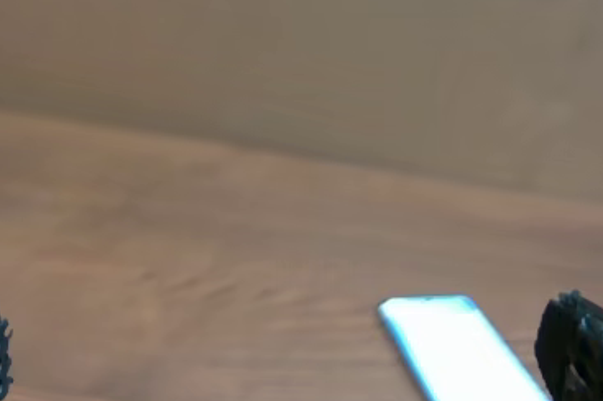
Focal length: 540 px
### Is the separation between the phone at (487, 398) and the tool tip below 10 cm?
no

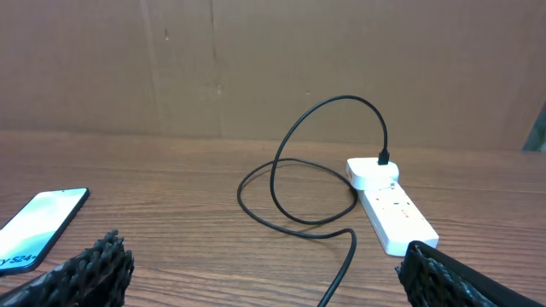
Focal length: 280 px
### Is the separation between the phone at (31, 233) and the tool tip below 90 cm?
yes

